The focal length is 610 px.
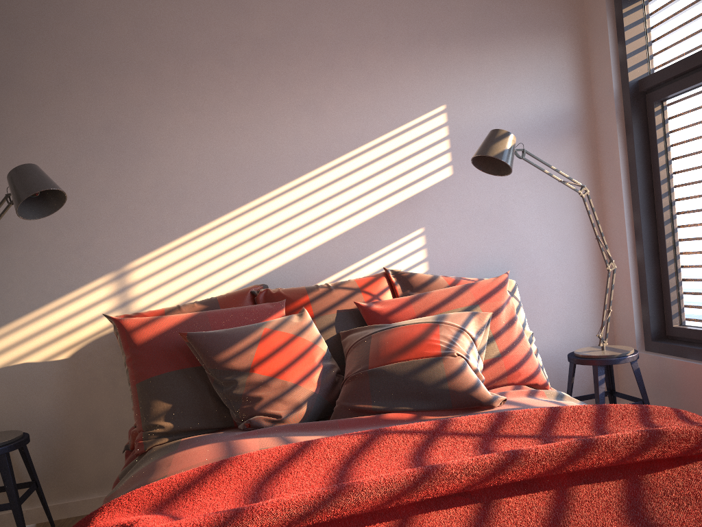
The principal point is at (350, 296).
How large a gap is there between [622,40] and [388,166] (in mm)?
1400

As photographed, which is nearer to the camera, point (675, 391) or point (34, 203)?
point (34, 203)

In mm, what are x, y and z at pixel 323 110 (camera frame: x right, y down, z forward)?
(-144, -966, 3155)

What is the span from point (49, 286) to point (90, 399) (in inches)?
23.1

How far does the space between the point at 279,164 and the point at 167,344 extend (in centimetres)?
117

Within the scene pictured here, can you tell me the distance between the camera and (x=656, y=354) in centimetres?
321

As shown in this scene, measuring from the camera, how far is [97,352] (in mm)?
2993

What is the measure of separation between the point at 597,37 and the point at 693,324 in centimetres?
163

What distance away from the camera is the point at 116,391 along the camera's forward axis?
119 inches

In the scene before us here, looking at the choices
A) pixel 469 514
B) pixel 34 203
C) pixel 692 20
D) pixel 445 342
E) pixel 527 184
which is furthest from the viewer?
pixel 527 184

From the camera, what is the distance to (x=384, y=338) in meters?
2.38

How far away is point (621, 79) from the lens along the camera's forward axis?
325 centimetres

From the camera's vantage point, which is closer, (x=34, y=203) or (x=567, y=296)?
(x=34, y=203)

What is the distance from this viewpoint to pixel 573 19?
11.1 ft

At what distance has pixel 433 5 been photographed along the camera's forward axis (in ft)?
10.6

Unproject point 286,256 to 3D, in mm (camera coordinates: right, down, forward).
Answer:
(-336, -211, 3147)

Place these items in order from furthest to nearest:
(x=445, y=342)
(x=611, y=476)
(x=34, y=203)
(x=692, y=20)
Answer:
1. (x=692, y=20)
2. (x=34, y=203)
3. (x=445, y=342)
4. (x=611, y=476)

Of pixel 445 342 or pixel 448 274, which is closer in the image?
pixel 445 342

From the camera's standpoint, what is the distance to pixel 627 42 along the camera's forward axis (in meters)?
3.19

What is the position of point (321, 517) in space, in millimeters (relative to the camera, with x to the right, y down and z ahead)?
(-56, 426, 1173)

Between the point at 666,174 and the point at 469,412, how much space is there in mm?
1918

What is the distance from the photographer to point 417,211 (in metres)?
3.27

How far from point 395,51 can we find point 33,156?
6.20 feet
